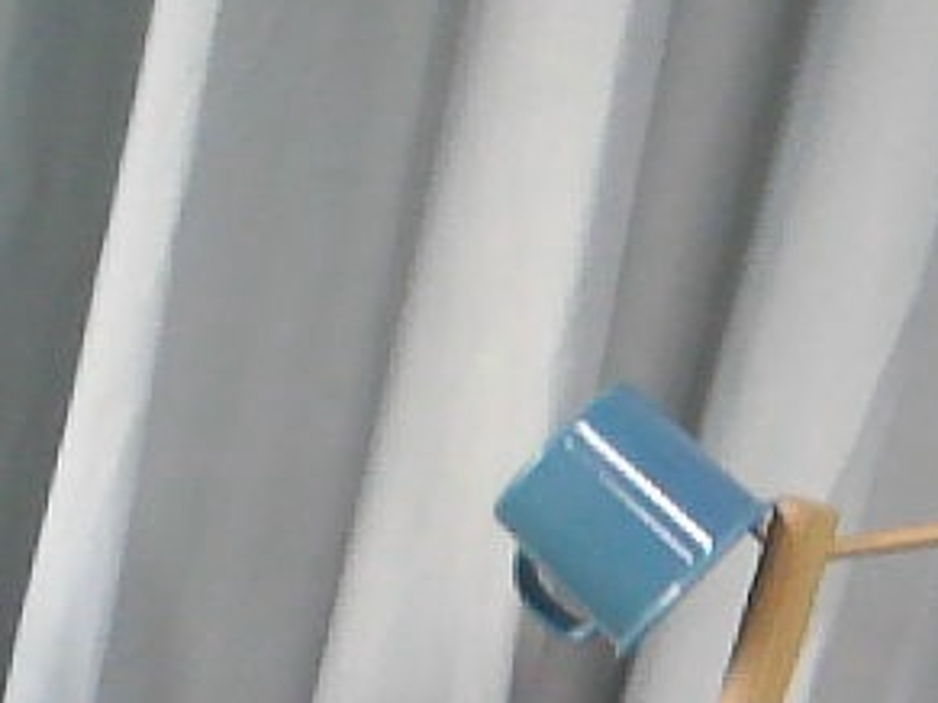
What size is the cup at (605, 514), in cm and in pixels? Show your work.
True span ≈ 6.6 cm
Endpoints: (542, 451), (684, 592)
Apparent span = √((684 − 542)² + (592 − 451)²) = 200 px
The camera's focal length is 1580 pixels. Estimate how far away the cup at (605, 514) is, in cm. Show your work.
Depth = focal length × true span ÷ apparent span = 1580 × 6.6 ÷ 200 = 52.1 cm
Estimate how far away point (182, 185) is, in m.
0.636
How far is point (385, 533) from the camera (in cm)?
69.0
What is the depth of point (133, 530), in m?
0.679
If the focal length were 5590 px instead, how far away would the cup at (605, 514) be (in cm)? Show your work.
Depth = focal length × true span ÷ apparent span = 5590 × 6.6 ÷ 200 = 184.5 cm
